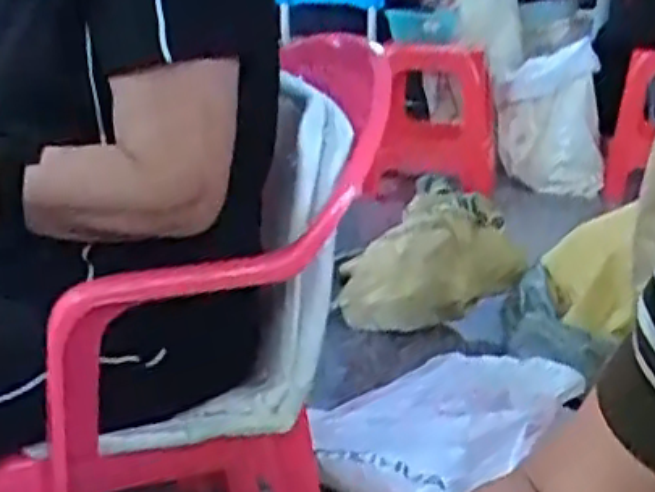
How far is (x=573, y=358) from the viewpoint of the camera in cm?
148.1

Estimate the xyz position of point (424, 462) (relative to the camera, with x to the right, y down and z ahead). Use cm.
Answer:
(13.7, 30.5, 130.5)

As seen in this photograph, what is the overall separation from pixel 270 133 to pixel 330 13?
75.65 inches

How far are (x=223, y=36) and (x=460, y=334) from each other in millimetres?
1190

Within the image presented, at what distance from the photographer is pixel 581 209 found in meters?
2.618

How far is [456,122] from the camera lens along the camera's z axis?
250.1cm

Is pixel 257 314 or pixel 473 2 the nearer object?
pixel 257 314

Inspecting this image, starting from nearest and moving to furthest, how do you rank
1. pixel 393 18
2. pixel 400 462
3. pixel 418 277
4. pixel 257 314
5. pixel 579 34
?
1. pixel 257 314
2. pixel 400 462
3. pixel 418 277
4. pixel 393 18
5. pixel 579 34

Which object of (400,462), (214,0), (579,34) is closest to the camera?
(214,0)

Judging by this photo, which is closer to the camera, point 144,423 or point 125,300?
point 125,300

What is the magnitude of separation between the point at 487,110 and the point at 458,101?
8.5 cm

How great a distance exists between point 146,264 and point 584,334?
926 millimetres

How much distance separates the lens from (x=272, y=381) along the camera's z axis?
0.866 m

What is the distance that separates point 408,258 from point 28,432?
95.1cm

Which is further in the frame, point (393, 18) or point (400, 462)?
point (393, 18)

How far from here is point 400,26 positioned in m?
2.411

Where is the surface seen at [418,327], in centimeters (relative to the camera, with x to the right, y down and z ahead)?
(18.1, 16.3, 184.0)

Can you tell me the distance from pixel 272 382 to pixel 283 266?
0.134m

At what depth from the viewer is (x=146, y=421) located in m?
0.835

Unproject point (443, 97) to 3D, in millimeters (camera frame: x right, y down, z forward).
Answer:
(326, -414, 2580)

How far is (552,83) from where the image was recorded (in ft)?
8.516

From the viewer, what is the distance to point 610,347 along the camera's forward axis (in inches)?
59.40

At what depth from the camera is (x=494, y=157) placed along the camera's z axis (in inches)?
99.88
